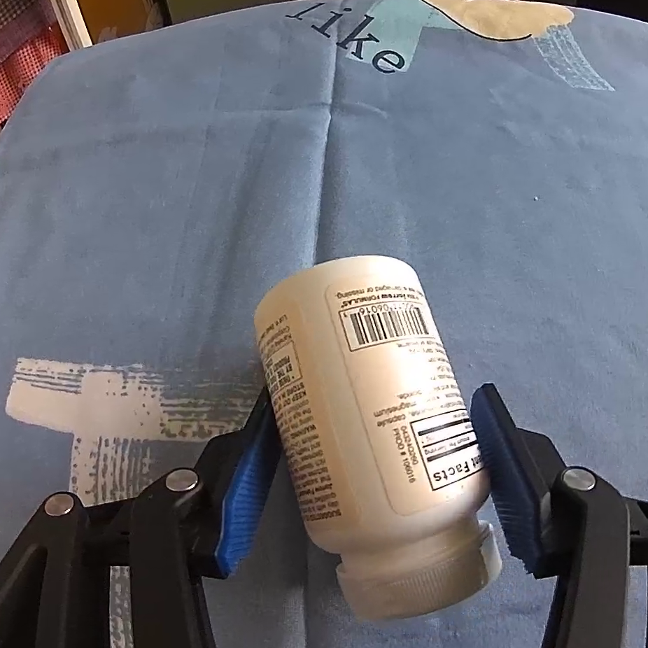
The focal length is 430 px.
Jaw opening for the white pill bottle seen at (x=378, y=418)? [cm]
4.3 cm

Can you tell me whether the white pill bottle seen at (x=378, y=418) or the blue tablecloth seen at (x=446, y=167) is closer to the camera?
the white pill bottle

